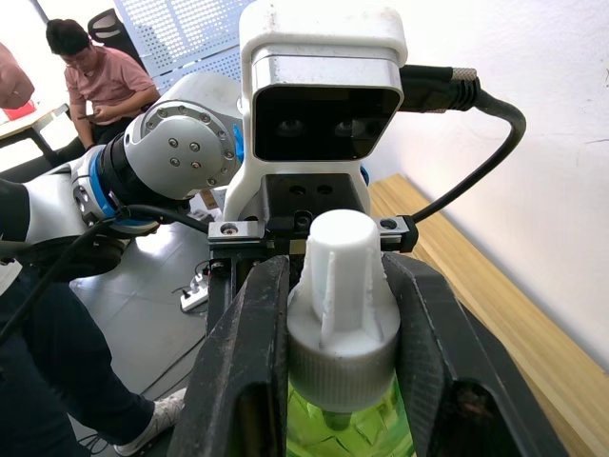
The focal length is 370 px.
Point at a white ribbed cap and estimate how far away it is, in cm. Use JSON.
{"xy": [341, 285], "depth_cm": 7.3}
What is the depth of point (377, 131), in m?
0.119
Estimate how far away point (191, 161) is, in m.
0.213
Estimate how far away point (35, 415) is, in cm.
60.4
